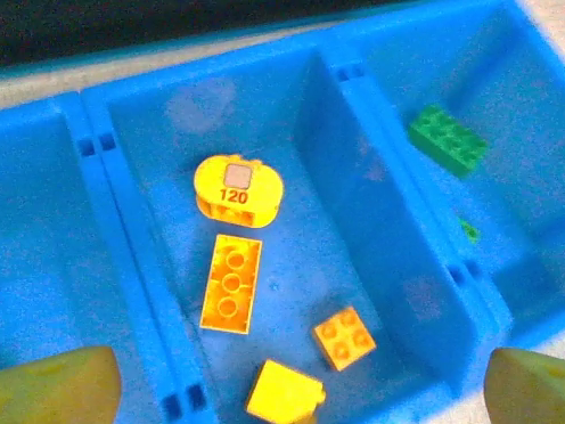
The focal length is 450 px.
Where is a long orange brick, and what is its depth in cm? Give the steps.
Position in the image: (231, 282)
Edges: (224, 330), (239, 237)
Apparent size = sqrt((239 - 224)**2 + (330 - 237)**2) = 94 px
Physical size ~ 6.3 cm
Depth = focal length * physical size / apparent size = 450 * 6.3 / 94 = 30.2 cm
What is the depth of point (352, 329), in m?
0.30
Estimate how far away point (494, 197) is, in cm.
38.1
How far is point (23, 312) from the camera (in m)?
0.29
